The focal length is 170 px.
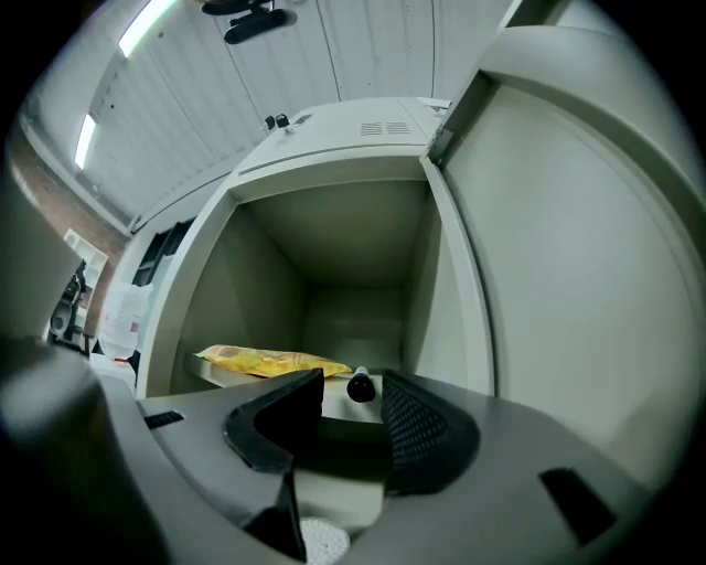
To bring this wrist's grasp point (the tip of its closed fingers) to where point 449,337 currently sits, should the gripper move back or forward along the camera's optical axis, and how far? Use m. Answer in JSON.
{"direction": "forward", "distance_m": 0.032}

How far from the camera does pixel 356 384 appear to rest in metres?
0.108

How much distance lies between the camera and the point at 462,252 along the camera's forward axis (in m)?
0.083

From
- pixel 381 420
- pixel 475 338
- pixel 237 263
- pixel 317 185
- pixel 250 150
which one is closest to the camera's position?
pixel 475 338

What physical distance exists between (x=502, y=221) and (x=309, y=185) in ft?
0.617

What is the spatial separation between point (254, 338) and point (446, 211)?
338 millimetres

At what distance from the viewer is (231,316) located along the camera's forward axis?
0.736 feet

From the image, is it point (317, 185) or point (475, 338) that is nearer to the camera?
point (475, 338)

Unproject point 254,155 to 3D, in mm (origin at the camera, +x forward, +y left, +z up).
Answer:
(213, 165, 217)

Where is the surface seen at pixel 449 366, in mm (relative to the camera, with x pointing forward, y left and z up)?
(131, -88, -75)

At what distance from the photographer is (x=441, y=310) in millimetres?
165

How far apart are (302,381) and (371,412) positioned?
0.201ft

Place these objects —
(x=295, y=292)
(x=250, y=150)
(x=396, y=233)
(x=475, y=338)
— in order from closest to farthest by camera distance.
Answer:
(x=475, y=338) < (x=396, y=233) < (x=295, y=292) < (x=250, y=150)

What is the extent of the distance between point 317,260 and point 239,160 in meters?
1.882

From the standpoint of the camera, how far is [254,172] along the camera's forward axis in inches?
7.04

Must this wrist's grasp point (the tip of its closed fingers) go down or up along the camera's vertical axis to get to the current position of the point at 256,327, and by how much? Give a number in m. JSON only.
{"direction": "down", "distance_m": 0.028}

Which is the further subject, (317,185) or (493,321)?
(317,185)

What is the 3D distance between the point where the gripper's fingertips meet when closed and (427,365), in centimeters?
15.2

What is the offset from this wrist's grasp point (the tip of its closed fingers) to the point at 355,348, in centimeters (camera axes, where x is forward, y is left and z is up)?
(35.2, -1.6, -12.9)

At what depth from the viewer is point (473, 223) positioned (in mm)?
95

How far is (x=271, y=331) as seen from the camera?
0.331 m

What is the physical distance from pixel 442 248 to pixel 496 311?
0.348 feet

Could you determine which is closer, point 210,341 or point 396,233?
point 210,341

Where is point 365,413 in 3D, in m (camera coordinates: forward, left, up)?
(0.104, -0.009, -0.095)

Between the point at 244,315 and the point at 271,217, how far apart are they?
0.568 ft

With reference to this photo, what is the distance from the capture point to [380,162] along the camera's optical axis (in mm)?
150

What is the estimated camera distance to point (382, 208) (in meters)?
0.232
